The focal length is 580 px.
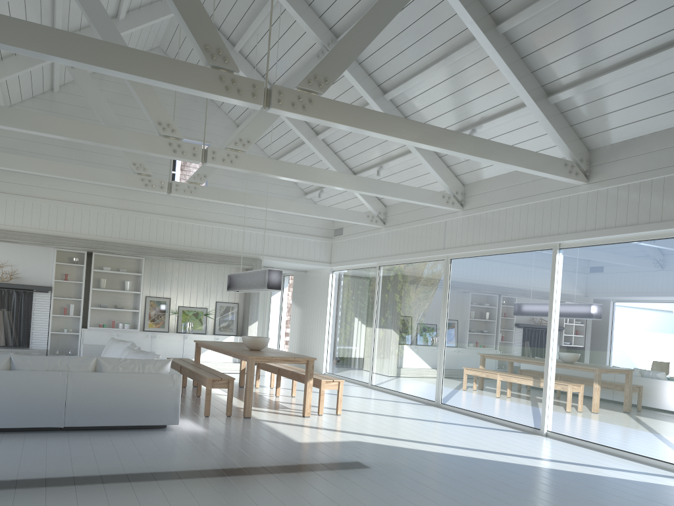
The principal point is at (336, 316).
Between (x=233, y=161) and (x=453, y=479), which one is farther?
(x=233, y=161)

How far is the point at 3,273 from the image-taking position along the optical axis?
10.2m

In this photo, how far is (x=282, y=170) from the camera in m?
7.61

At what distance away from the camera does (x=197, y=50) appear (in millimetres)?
4861

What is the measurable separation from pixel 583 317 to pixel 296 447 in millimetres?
3753

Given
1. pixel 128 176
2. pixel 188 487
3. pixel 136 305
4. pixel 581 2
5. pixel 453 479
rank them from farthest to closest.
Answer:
pixel 136 305, pixel 128 176, pixel 581 2, pixel 453 479, pixel 188 487

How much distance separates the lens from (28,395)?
5.43 m

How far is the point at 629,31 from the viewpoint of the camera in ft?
17.7

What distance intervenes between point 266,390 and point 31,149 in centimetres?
604

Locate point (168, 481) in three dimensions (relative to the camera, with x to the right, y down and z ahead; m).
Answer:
(-1.23, 1.21, 4.25)

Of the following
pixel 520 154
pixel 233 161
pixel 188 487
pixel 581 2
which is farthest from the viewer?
pixel 233 161

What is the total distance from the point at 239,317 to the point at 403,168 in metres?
4.98

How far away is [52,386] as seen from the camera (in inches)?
217

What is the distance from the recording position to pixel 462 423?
7779mm

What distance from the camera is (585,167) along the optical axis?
22.4 feet

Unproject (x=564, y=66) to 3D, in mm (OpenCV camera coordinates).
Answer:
(2408, -2643, 6144)

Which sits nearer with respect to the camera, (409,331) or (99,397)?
(99,397)

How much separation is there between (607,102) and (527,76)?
0.89 m

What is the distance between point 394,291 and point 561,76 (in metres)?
5.04

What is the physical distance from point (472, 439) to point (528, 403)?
129 centimetres

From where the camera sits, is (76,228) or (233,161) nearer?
(233,161)

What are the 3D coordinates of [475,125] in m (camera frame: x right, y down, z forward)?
(1.84, -2.54, 7.71)

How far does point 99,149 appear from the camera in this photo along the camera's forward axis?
35.7 feet
